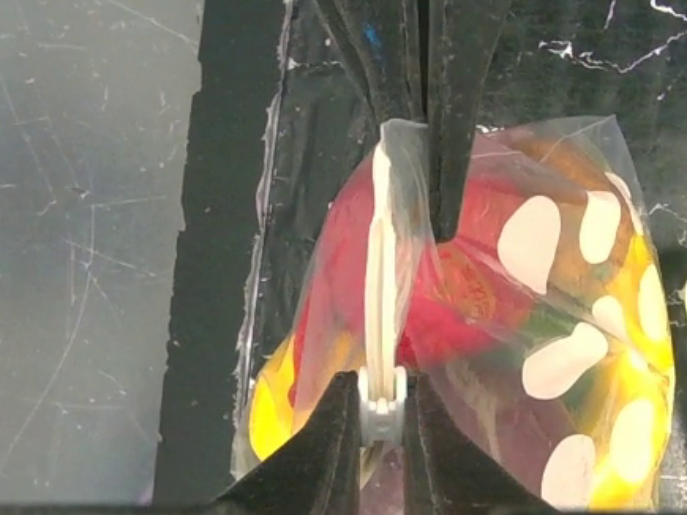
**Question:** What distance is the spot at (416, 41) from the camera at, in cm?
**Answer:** 11.9 cm

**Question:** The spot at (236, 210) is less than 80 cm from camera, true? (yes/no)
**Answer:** yes

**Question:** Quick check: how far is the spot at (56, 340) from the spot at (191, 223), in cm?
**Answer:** 12.7 cm

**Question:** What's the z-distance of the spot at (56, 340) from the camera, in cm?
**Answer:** 45.2 cm

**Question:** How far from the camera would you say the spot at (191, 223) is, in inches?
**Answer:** 16.3 in

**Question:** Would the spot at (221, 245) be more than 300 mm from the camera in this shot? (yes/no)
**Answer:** yes

